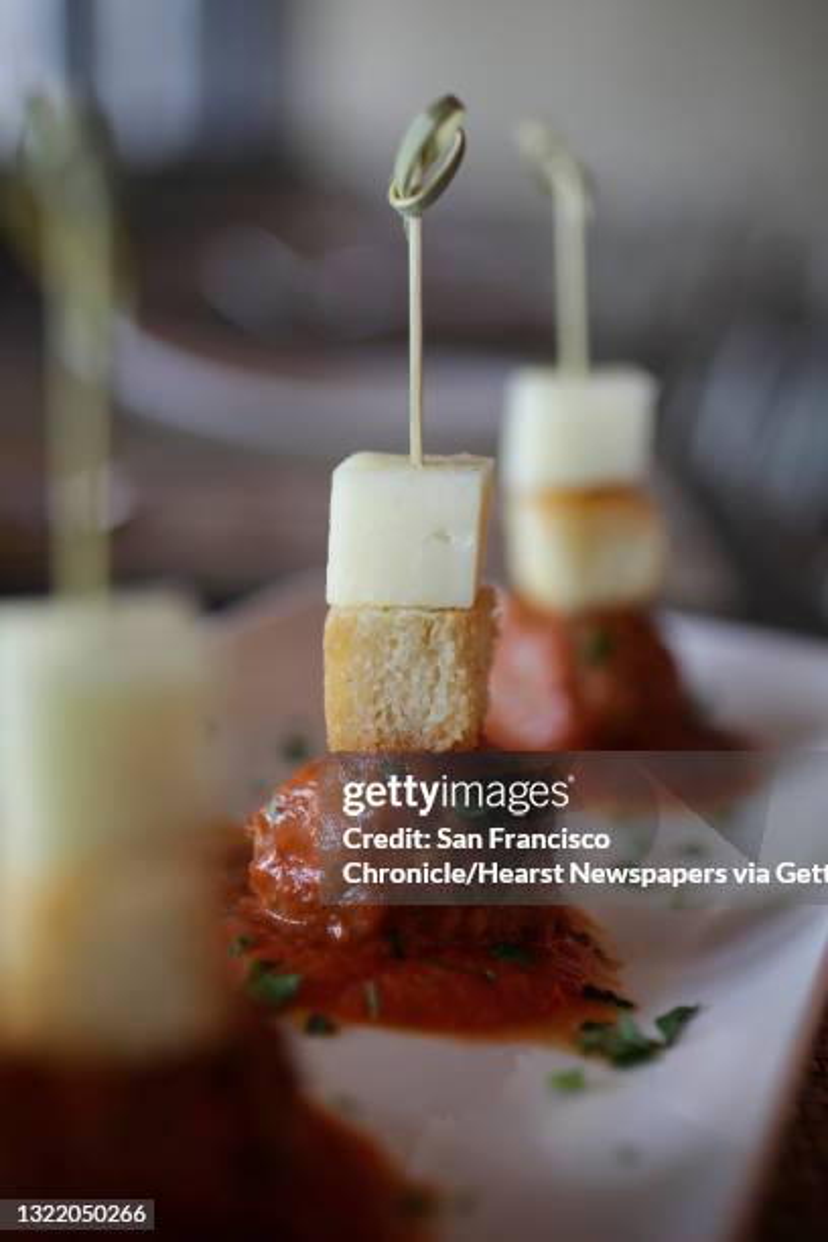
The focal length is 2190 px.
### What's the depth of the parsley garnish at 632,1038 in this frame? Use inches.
Maybe 10.4 inches.

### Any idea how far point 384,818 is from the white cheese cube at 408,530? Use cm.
Straight line: 3.6 centimetres.

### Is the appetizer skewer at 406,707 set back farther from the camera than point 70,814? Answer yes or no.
yes

